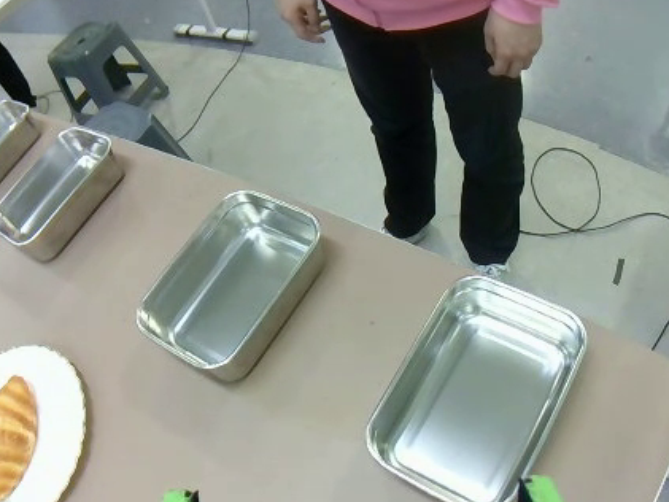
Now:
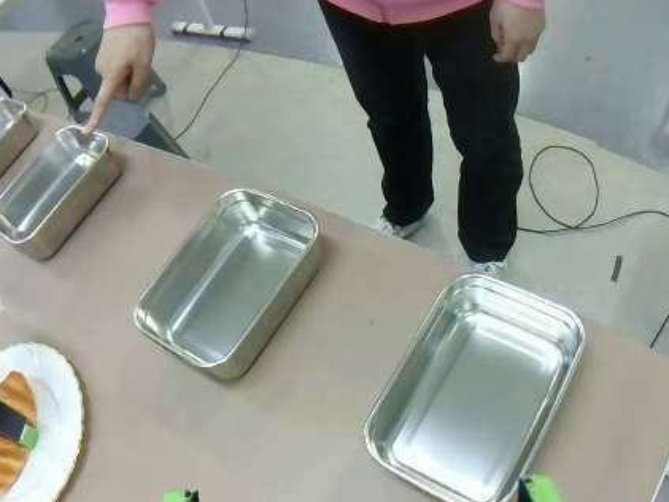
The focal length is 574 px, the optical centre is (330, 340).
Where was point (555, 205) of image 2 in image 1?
[557, 208]
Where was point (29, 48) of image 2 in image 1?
[32, 50]
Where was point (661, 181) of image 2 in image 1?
[663, 184]
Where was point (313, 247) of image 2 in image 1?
[316, 249]
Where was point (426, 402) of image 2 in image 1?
[428, 405]
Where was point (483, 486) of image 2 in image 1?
[485, 488]
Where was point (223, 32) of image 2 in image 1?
[225, 34]
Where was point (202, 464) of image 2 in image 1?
[204, 466]
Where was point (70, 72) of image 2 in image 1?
[73, 74]
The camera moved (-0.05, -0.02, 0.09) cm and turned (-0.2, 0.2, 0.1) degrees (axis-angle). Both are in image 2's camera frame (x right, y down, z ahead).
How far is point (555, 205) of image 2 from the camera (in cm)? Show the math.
In image 1: (557, 208)
Lens distortion: too large to triangulate
Depth by eye ≈ 159.9 cm
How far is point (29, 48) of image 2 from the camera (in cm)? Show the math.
In image 1: (32, 50)
Lens distortion: too large to triangulate
Depth by eye ≈ 270.6 cm
